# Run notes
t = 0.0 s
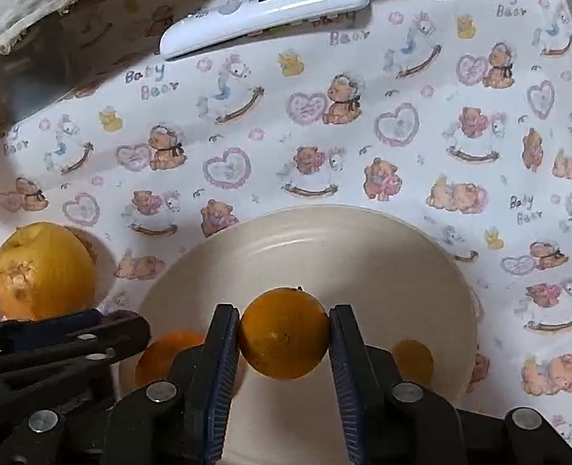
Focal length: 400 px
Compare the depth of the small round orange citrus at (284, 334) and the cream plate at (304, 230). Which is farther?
the cream plate
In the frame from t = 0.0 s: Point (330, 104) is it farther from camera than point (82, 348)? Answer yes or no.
yes
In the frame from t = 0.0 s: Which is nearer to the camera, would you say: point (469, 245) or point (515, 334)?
point (515, 334)
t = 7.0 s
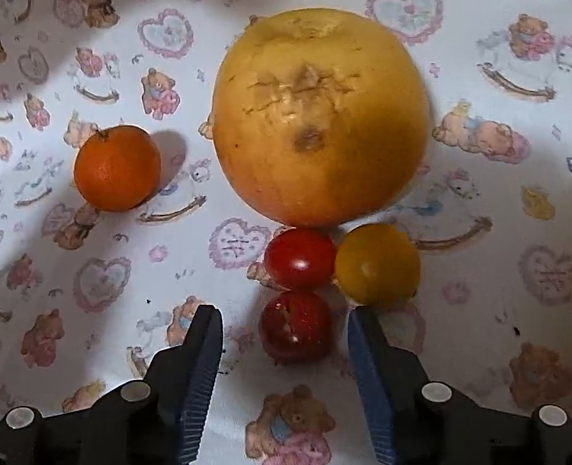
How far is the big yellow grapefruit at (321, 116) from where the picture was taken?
11.8 cm
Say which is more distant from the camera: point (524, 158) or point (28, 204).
point (28, 204)
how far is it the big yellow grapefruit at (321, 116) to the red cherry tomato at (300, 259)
5.1 cm
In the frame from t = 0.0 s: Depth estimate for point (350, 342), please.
10.0 cm
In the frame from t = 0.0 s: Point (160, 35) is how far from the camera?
30.6 cm
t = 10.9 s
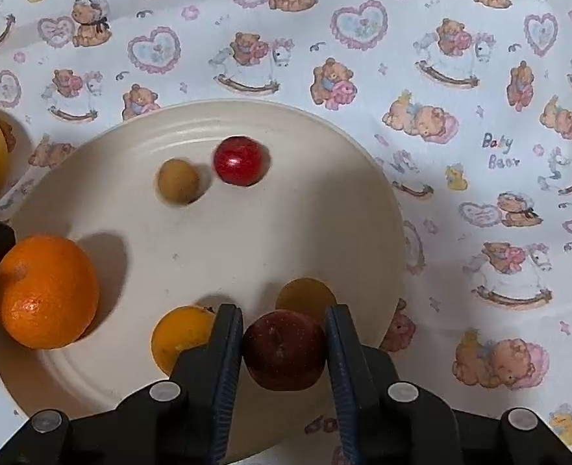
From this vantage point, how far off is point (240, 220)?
19.2 cm
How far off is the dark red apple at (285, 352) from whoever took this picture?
10.4 cm
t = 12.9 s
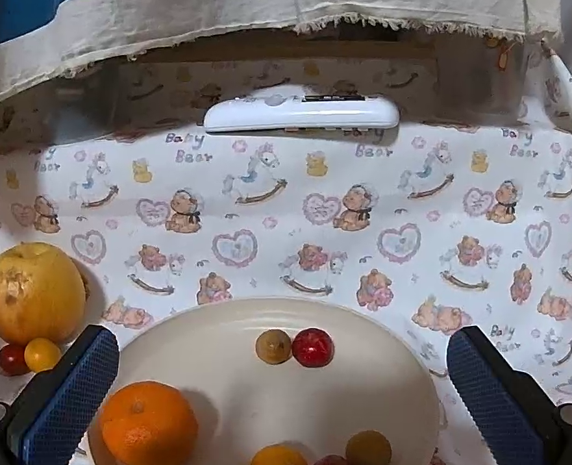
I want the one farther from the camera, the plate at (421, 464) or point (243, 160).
point (243, 160)
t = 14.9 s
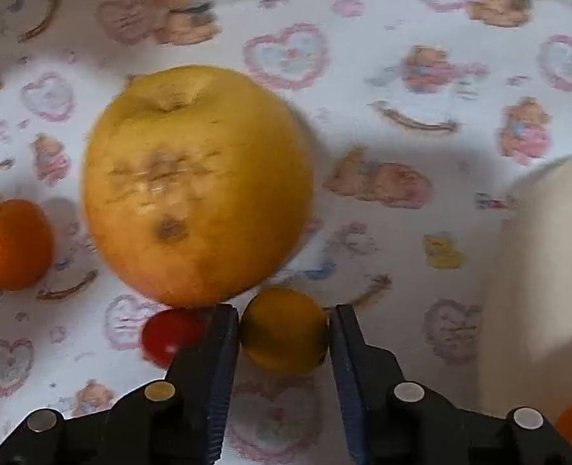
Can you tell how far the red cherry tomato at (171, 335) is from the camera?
13.6 cm
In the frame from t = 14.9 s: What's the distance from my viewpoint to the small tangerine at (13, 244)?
16.1 cm
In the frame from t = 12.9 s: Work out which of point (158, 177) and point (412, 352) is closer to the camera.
point (412, 352)
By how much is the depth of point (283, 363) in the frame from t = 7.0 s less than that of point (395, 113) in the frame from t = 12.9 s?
12.2 cm
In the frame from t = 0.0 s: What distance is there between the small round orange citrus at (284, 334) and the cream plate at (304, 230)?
16.5 cm
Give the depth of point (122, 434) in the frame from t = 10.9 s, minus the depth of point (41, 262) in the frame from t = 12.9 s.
-20.1 cm
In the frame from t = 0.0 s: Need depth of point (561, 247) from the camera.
25.0 cm
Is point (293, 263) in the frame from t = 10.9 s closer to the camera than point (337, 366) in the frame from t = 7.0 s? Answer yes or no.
no
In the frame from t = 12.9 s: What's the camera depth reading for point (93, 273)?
32.8 cm
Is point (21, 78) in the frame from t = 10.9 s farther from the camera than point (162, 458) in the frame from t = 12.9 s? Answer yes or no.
yes
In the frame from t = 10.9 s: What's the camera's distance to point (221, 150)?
19.8 cm
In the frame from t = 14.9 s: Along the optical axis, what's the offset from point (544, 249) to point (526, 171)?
4.3 cm
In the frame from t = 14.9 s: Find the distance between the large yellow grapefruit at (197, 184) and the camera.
10.9 cm
